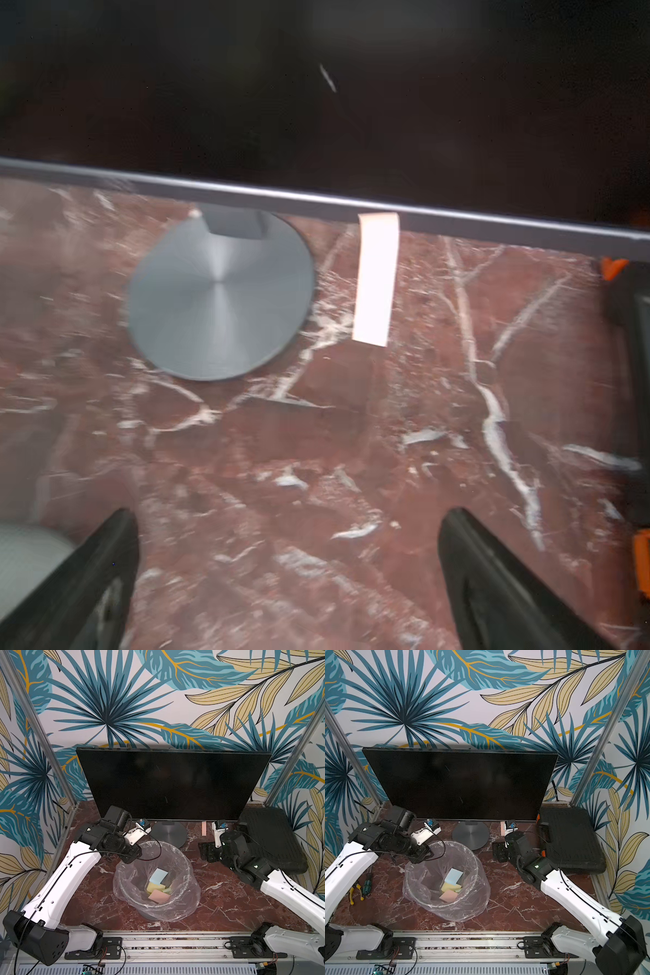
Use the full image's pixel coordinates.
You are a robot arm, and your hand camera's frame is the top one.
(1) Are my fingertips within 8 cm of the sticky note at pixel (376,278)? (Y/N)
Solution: N
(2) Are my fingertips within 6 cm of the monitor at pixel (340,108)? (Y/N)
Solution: N
